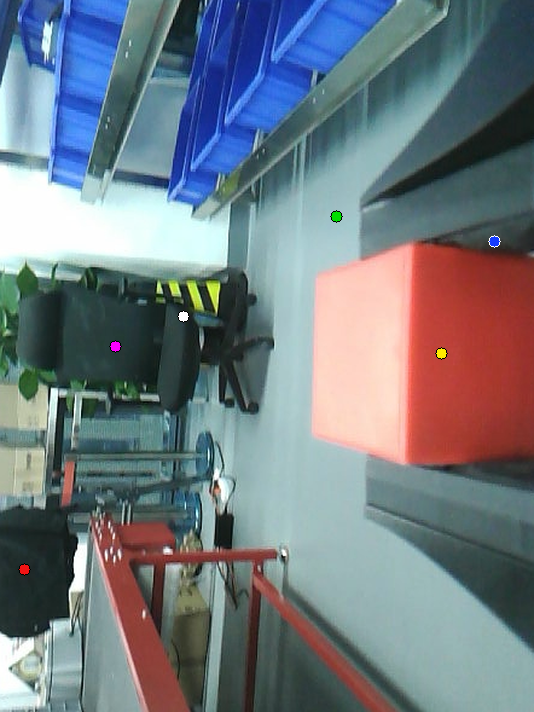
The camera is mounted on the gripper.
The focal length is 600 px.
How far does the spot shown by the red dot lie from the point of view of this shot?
2.37 m

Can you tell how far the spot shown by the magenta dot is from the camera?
3.00 m

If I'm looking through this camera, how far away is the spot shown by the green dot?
2.28 m

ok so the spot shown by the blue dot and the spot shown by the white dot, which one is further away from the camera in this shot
the spot shown by the white dot

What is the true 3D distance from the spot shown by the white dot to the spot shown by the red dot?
1.24 m

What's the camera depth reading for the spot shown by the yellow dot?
0.09 m

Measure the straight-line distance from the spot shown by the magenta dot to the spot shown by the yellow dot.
3.02 m

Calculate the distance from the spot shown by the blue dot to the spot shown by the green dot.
2.26 m

